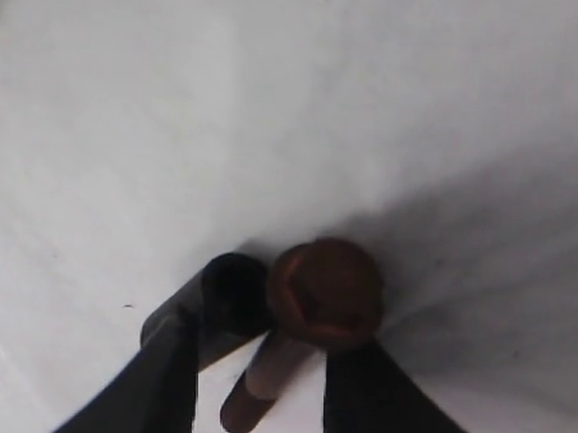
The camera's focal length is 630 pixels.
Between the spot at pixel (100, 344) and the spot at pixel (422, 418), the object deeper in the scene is the spot at pixel (100, 344).
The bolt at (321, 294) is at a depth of 9.9 cm.
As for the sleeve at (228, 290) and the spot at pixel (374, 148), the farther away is the sleeve at (228, 290).
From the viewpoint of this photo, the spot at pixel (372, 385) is 10.0 cm away.
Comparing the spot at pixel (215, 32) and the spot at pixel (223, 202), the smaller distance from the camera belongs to the spot at pixel (215, 32).
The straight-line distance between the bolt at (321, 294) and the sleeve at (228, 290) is 2.6 cm.
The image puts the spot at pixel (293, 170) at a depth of 10.9 cm.
